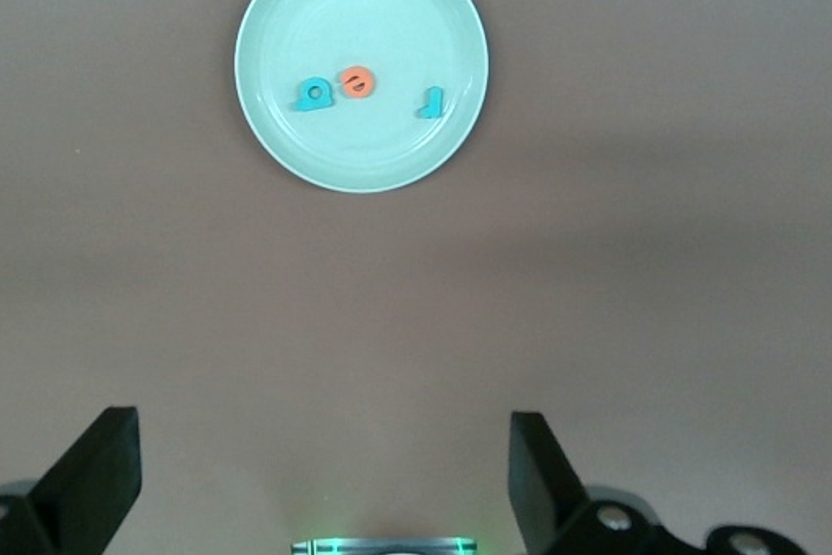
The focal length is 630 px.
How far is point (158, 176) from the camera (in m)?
0.54
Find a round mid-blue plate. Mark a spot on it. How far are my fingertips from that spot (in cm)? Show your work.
Where the fingertips would meet: pixel (330, 425), depth ~ 16.4 cm
Round mid-blue plate: pixel (362, 2), depth ~ 49.4 cm
Forward = object depth - fingertip depth = 49.4 - 16.4 = 33.0 cm
Right of the fingertips ~ 0.3 cm
Down from the fingertips ~ -21.2 cm
Total distance = sqrt(forward**2 + right**2 + down**2) = sqrt(33.0**2 + 0.3**2 + (-21.2)**2) = 39.2 cm
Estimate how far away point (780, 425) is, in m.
0.63
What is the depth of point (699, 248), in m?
0.57
